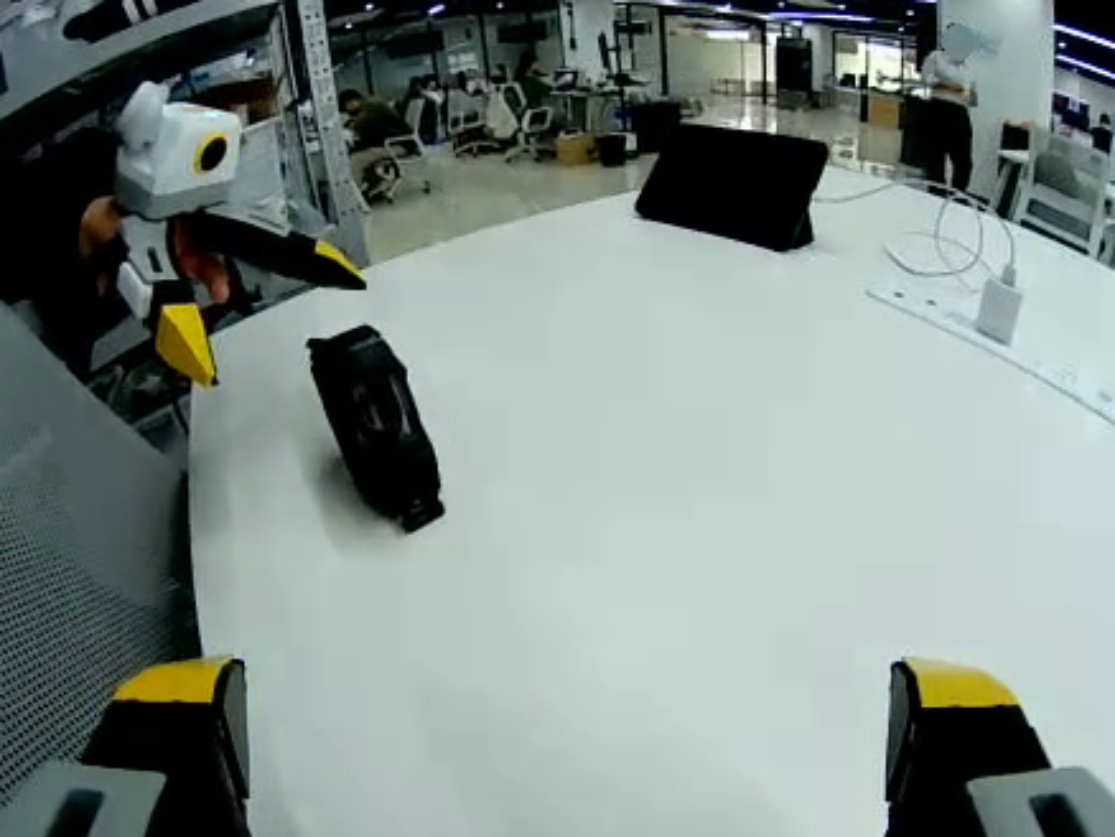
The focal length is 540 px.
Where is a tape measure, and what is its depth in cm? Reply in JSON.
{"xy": [375, 428], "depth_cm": 26.0}
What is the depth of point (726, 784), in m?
0.154
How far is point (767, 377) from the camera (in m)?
0.352
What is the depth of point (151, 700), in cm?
7.1
